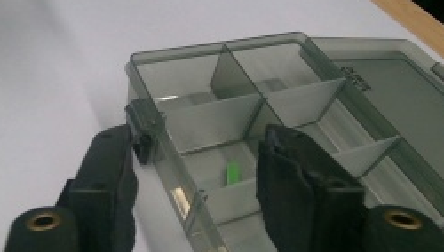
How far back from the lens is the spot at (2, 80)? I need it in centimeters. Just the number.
23.6
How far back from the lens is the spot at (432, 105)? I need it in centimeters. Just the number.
33.0
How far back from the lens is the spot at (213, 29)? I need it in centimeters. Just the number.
33.3
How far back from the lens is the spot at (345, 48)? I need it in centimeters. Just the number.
32.2
